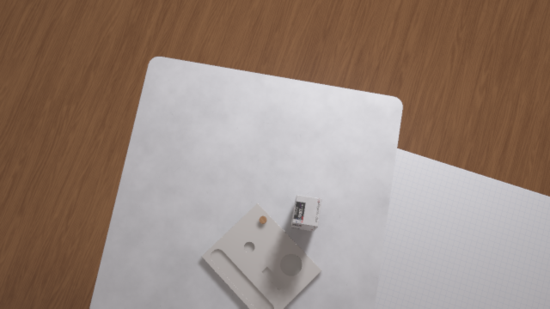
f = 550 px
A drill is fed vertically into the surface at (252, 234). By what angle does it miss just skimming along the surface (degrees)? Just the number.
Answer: 90
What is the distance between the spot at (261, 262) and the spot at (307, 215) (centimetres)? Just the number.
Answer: 12.4
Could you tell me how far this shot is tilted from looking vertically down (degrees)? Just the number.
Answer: 12
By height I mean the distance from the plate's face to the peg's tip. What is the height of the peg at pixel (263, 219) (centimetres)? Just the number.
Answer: 0.7
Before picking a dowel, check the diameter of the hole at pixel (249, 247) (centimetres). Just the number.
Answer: 1.7
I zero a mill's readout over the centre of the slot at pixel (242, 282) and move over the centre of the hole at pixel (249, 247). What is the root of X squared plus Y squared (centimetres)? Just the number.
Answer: 5.4
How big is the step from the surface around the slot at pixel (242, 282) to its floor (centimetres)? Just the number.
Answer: 0.4
